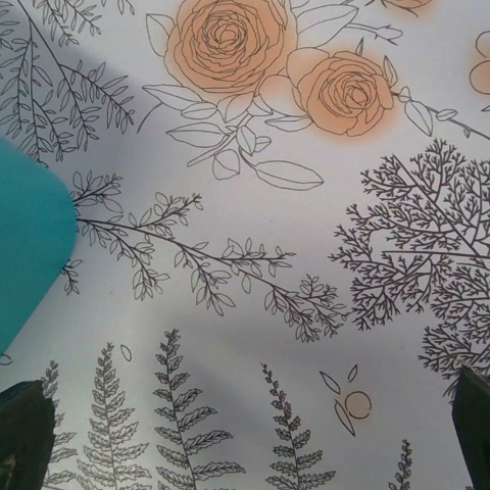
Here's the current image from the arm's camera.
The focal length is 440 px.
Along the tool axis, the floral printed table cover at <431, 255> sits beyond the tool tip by 0.040 m.
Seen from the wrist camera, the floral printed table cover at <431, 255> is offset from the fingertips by 0.047 m right.
